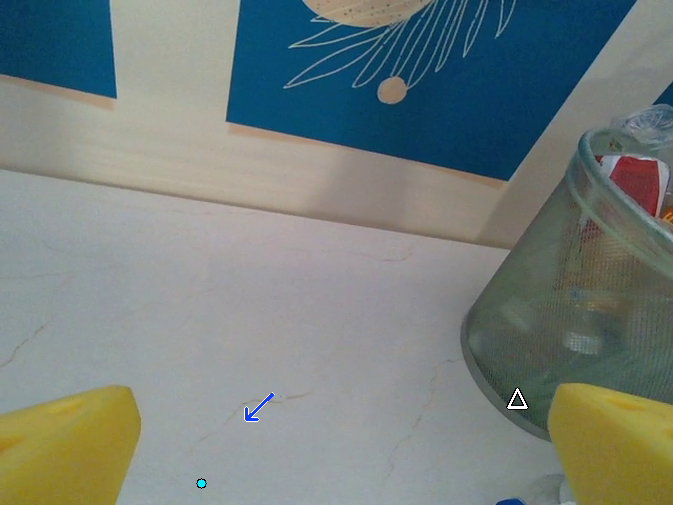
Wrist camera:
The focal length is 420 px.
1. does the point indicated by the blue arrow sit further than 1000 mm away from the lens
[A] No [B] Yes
A
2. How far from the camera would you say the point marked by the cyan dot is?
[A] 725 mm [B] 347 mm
B
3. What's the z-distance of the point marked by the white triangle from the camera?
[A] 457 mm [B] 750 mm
A
